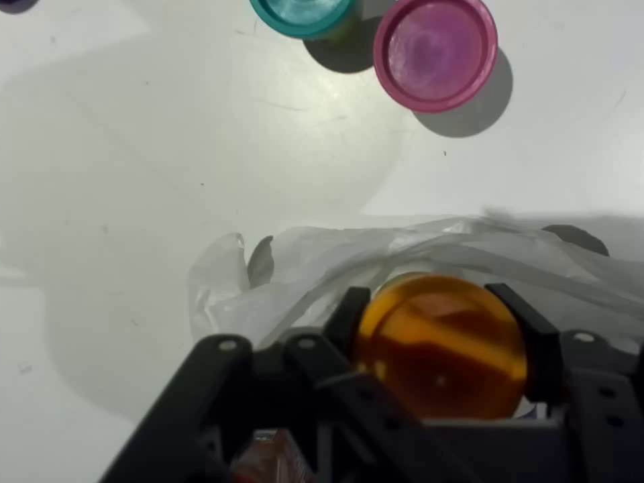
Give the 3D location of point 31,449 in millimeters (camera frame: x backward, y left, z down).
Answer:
(-365, 211, 152)

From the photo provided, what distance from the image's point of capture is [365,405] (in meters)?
0.092

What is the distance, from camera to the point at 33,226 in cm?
33.0

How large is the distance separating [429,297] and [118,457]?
94mm

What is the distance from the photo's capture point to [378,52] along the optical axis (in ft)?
0.691

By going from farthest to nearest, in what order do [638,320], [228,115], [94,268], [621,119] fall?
[94,268] → [228,115] → [621,119] → [638,320]

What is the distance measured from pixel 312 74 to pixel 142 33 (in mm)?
104

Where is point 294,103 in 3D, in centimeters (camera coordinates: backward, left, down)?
(-27.6, 1.5, -7.7)

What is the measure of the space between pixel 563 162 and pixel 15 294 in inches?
13.98

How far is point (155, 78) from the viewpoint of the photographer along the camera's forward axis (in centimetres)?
29.2

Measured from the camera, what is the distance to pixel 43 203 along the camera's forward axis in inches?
12.81

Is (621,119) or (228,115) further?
(228,115)

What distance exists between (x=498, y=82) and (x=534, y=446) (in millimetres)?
207

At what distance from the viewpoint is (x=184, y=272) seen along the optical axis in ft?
1.018

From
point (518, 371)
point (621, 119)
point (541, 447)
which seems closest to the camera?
point (541, 447)

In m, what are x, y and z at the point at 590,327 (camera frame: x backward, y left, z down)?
(-0.191, -0.106, 0.034)

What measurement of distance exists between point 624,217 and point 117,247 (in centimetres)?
29.4

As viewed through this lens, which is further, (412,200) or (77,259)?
(77,259)

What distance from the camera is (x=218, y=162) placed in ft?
0.960

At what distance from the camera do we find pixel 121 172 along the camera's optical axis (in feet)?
1.012

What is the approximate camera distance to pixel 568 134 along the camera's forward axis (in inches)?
9.69

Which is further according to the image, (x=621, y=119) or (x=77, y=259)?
(x=77, y=259)

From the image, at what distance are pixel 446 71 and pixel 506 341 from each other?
122mm
